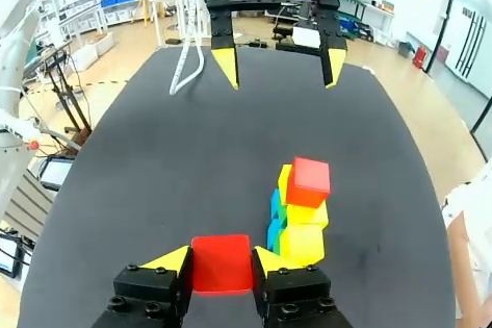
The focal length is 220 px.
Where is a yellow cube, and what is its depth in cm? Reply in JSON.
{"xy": [299, 216], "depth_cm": 17.6}
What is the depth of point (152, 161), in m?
0.322
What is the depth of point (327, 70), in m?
0.176
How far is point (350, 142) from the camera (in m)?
0.352
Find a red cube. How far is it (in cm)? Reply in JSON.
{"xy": [308, 190], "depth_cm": 16.0}
